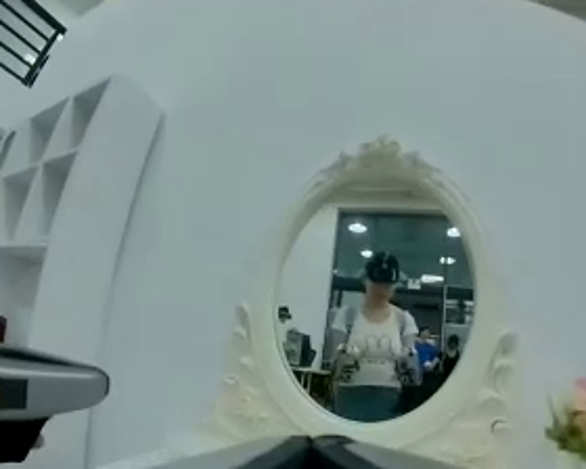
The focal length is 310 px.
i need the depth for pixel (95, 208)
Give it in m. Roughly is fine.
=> Approx. 0.95 m
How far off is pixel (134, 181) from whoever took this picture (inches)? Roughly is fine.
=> Approx. 43 in
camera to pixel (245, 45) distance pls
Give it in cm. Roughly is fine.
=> Approx. 119 cm
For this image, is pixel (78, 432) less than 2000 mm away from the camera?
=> Yes
